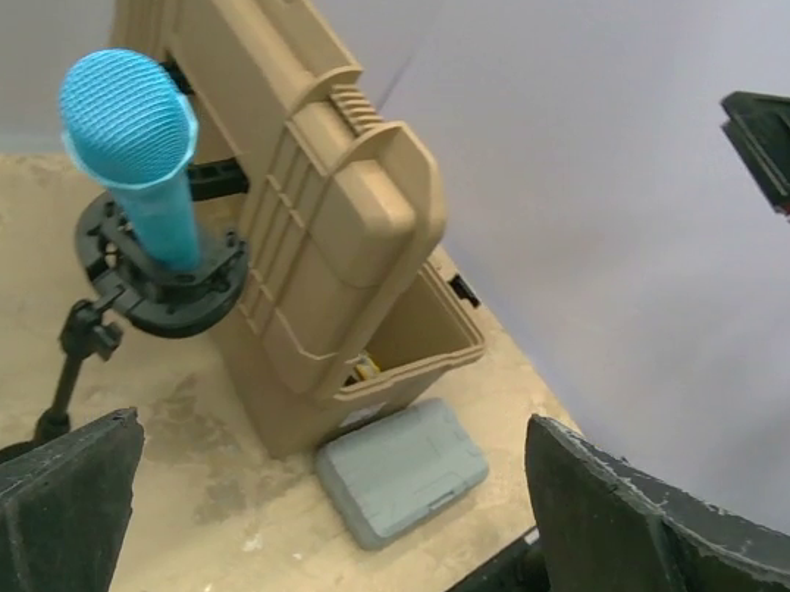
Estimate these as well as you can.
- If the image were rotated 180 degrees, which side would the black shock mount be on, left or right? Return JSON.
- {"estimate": "right"}
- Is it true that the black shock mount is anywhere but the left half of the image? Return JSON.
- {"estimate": "no"}
